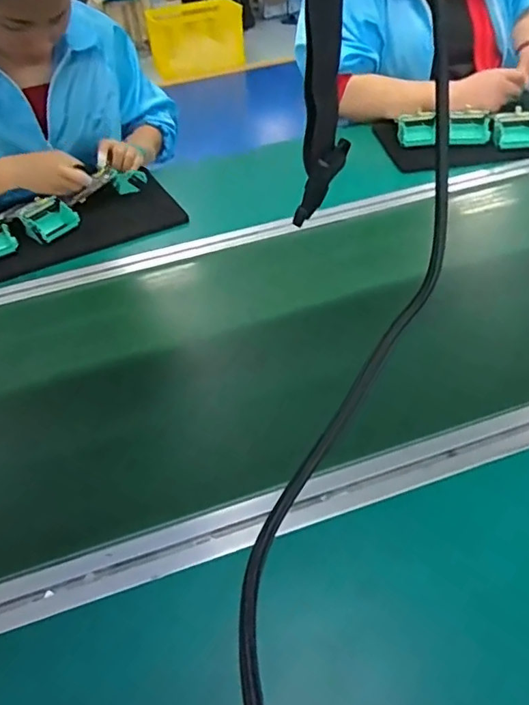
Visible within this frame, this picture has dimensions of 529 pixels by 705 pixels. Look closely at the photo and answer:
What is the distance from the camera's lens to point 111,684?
409mm

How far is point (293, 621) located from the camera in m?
0.459

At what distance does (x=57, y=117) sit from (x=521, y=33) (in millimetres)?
1090

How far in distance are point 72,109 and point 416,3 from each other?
723 mm

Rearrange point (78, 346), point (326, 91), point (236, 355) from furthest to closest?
point (236, 355), point (78, 346), point (326, 91)

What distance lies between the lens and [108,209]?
0.869 meters

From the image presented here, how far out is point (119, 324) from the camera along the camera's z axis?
735 mm

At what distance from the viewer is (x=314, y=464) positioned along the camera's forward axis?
21.7 cm

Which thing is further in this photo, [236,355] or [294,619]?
[236,355]

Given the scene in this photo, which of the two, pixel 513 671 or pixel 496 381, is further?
pixel 496 381

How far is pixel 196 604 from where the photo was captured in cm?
44.2

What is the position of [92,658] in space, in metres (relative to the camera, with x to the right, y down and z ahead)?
(-0.129, 0.228, 0.404)

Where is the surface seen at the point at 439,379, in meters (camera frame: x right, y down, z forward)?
(0.279, 0.042, 0.871)

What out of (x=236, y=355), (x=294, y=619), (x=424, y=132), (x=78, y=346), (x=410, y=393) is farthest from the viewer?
(x=424, y=132)

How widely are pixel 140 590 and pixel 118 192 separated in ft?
2.244

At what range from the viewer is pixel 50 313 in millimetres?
731

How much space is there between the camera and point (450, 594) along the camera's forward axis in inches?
18.07

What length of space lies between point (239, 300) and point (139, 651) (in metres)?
0.471

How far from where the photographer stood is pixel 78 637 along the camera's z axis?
40.3 cm

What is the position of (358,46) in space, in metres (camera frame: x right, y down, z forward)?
(0.188, -0.617, 1.053)

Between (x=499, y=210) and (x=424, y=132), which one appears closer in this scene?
(x=499, y=210)

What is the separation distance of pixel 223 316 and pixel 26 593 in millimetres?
436

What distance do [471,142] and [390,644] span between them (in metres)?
0.856
